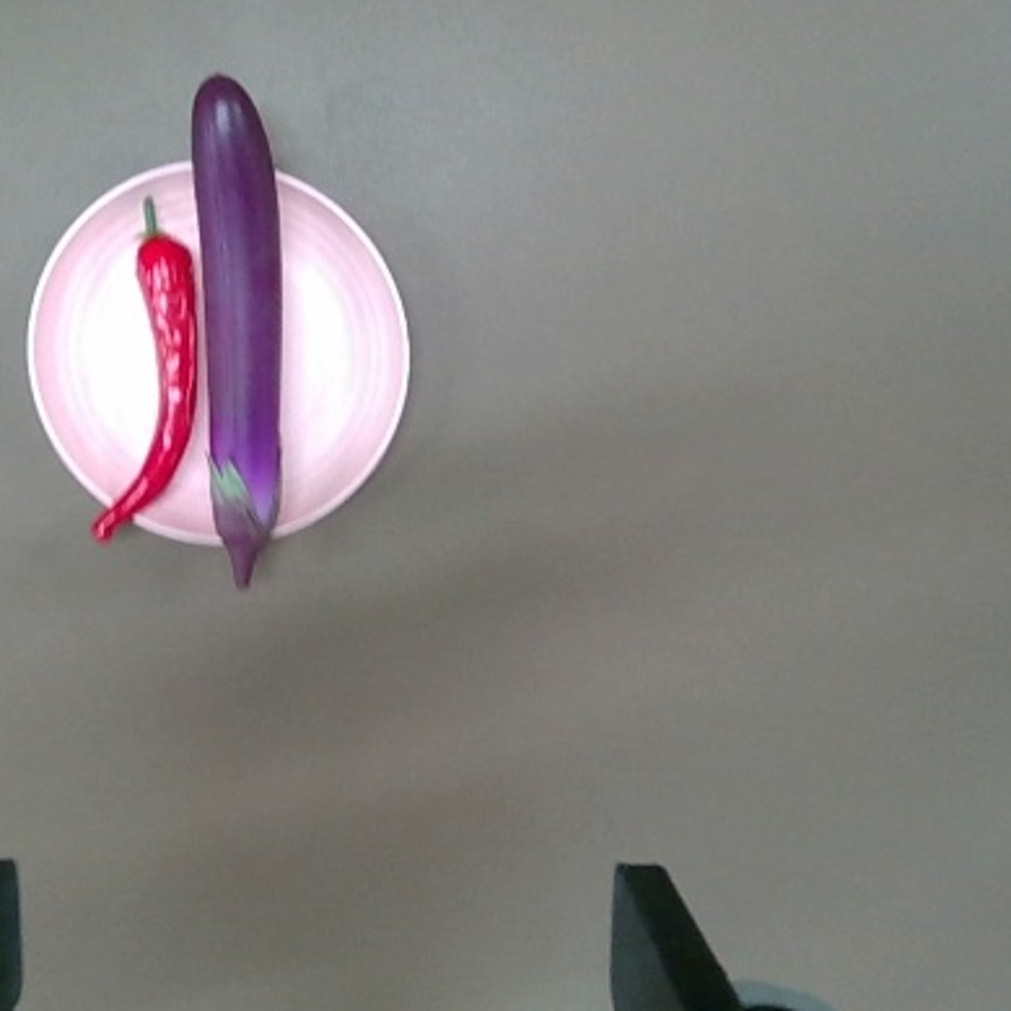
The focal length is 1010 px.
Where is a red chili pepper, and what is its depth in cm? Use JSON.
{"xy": [164, 276], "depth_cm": 50.9}
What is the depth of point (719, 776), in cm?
61.6
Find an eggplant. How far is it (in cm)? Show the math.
Location: (234, 182)
Endpoints: (229, 78), (256, 567)
Size in pixels = sqrt((256 - 229)^2 + (567 - 78)^2) = 490 px
Actual size ≈ 24.4 cm
Distance = focal length * actual size / size in pixels = 1010 * 24.4 / 490 = 50.3 cm
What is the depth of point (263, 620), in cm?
57.7
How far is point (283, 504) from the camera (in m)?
0.55
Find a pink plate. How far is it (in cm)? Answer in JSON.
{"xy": [343, 314], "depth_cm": 53.7}
